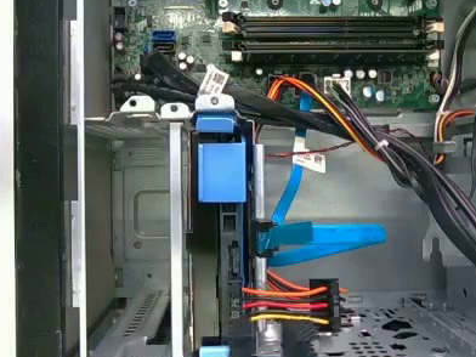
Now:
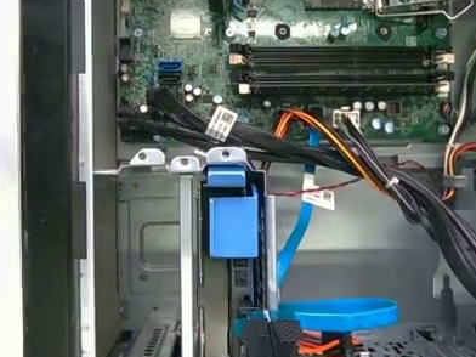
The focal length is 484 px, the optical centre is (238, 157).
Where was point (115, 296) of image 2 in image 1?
[110, 262]
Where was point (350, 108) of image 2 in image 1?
[341, 76]
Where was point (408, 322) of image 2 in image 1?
[399, 290]
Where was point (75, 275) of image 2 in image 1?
[66, 215]
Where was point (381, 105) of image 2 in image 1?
[372, 73]
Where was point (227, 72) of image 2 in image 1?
[220, 41]
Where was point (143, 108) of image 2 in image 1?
[137, 76]
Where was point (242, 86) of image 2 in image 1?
[234, 54]
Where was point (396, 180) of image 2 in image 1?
[385, 142]
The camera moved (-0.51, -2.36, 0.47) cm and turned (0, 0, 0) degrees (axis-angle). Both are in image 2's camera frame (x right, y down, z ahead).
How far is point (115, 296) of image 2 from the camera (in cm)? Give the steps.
In image 1: (110, 262)
Lens distortion: small
Without the rotation = (110, 262) rotated by (0, 0, 0) degrees = (110, 262)
Parallax in y = 262 − 296 = -34 px
Pixels from centre = 262 − 157 = 105 px
Depth = (focal length × move down − pixels from centre × move ahead) / parallax = (484 × (-2.36) − 105 × 0.47) / (-34) = (-1142.24 − 49.35) / (-34) = -1191.59 / (-34) = 35.0 cm
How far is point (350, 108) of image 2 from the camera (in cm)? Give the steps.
In image 1: (341, 76)
Lens distortion: small
Without the rotation = (341, 76) rotated by (0, 0, 0) degrees = (341, 76)
Parallax in y = 76 − 108 = -32 px
Pixels from centre = 76 − 157 = -81 px
Depth = (focal length × move down − pixels from centre × move ahead) / parallax = (484 × (-2.36) − (-81) × 0.47) / (-32) = (-1142.24 − (-38.07)) / (-32) = -1104.17 / (-32) = 34.5 cm
